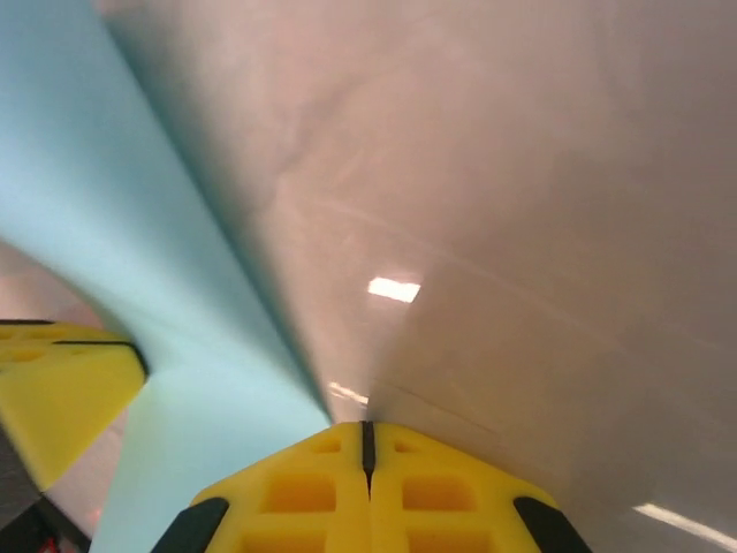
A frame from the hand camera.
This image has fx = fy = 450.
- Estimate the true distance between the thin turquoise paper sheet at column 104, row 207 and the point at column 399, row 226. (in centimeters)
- 7.6 cm.
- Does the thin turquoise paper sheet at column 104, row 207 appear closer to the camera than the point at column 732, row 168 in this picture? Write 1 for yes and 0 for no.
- 0
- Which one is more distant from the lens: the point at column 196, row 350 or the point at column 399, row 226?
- The point at column 196, row 350.
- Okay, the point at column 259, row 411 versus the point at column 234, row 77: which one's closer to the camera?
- The point at column 234, row 77.
